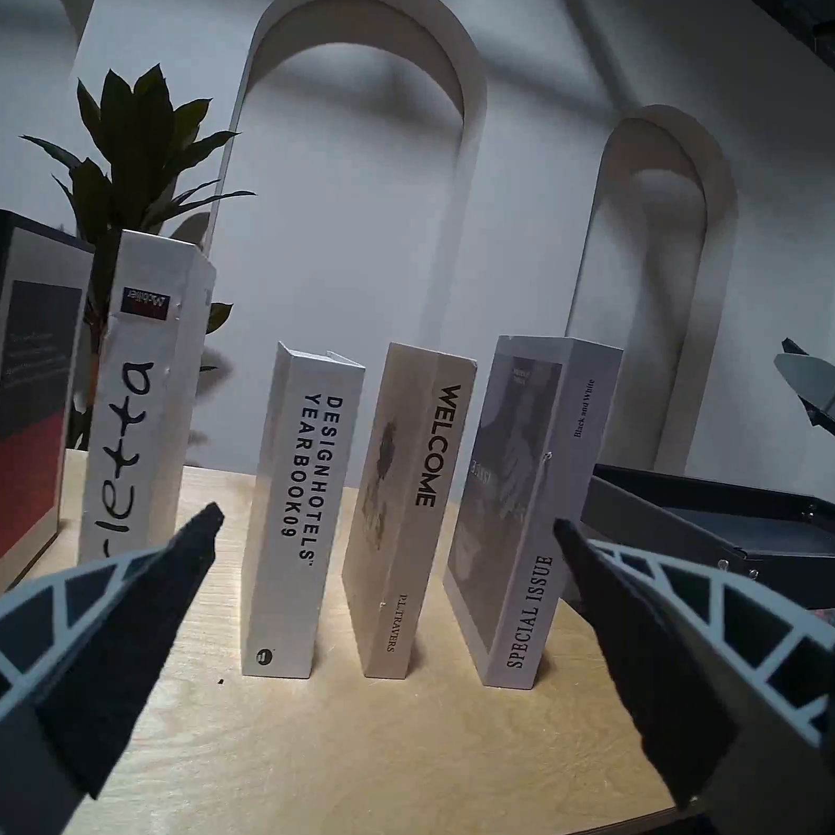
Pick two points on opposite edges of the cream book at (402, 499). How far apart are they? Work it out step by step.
Real size ≈ 23.7 cm
Endpoints: (366, 675), (433, 351)
Size in the image = √((433 − 366)² + (675 − 351)²) = 331 px
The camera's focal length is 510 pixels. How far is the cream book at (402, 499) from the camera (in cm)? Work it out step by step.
Depth = focal length × real size ÷ size in the image = 510 × 23.7 ÷ 331 = 36.5 cm
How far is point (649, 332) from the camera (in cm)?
224.1
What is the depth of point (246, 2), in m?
1.40
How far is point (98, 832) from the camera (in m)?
0.19
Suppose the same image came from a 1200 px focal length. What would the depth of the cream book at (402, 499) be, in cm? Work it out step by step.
Depth = focal length × real size ÷ size in the image = 1200 × 23.7 ÷ 331 = 85.9 cm
